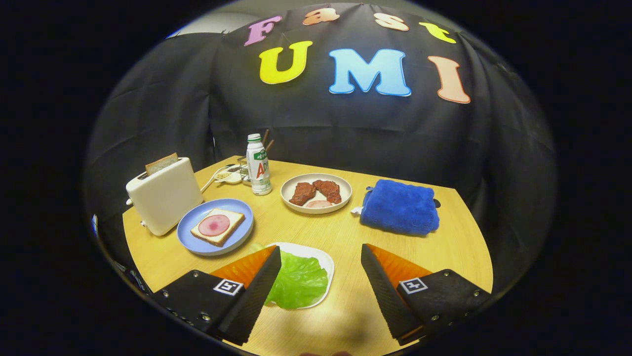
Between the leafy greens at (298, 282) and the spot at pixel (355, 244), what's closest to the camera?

the leafy greens at (298, 282)

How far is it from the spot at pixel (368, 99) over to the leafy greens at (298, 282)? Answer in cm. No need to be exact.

around 69 cm

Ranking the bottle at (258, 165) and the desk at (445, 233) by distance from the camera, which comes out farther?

the bottle

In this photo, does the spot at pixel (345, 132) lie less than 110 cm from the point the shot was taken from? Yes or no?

yes

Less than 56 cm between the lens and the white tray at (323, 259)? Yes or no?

yes

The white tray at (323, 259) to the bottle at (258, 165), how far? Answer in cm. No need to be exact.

around 33 cm

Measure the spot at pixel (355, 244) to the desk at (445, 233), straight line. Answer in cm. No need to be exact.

around 25 cm

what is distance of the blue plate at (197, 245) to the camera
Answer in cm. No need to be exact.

around 23 cm

